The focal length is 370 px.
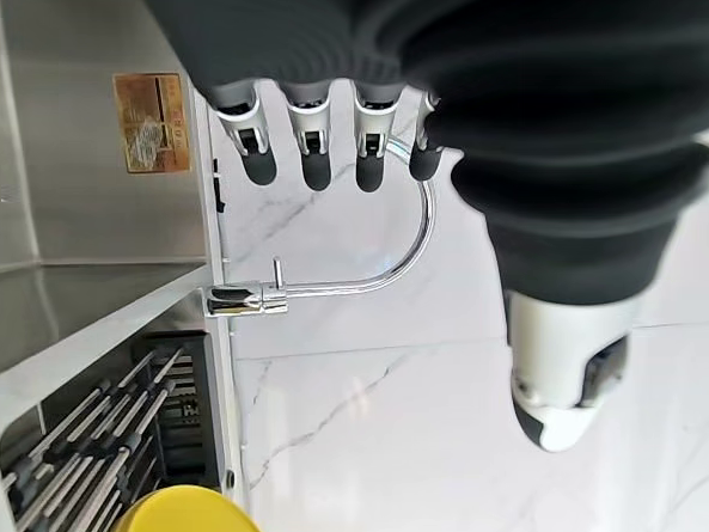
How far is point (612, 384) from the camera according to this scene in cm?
7.6

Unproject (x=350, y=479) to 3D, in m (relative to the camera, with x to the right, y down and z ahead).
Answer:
(-0.007, 0.373, 0.637)

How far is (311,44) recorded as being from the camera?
0.07m

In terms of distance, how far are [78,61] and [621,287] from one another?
578 millimetres

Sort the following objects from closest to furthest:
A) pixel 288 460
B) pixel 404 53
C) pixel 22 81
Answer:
pixel 404 53
pixel 22 81
pixel 288 460

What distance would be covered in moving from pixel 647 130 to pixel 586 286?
2.7cm

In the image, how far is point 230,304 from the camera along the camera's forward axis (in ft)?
1.60

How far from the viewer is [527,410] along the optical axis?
0.286 feet

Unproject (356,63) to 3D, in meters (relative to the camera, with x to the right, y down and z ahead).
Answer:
(0.000, -0.039, 0.074)

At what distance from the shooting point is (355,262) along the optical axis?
608 mm

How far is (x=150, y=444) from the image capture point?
17.85 inches

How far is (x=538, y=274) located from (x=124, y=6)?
556mm

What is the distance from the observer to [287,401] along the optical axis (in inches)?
24.14

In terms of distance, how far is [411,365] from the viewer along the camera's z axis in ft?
2.08

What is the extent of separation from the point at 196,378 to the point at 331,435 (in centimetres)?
27.0

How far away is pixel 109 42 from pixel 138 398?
401 millimetres

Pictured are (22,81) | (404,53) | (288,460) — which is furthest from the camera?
(288,460)

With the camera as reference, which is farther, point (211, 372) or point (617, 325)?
point (211, 372)

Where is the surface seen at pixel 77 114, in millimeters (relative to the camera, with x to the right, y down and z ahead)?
(-319, -174, 452)

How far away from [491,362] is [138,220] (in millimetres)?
585

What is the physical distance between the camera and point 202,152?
1.813 feet

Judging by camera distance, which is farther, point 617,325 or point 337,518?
point 337,518

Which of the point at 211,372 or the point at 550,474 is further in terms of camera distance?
the point at 550,474
